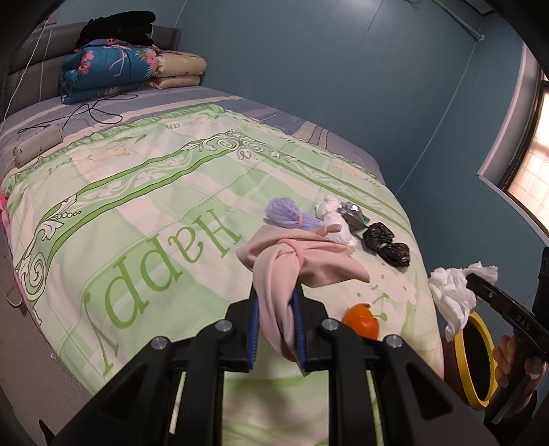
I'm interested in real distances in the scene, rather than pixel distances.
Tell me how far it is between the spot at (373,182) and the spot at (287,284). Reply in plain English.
The estimated distance from the spot at (287,284) to the spot at (373,182) is 0.73 m.
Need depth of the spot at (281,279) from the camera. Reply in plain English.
From the lens, the spot at (281,279) is about 0.11 m away.
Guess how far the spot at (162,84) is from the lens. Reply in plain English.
The z-distance from the camera to the spot at (162,84) is 1.11 m.
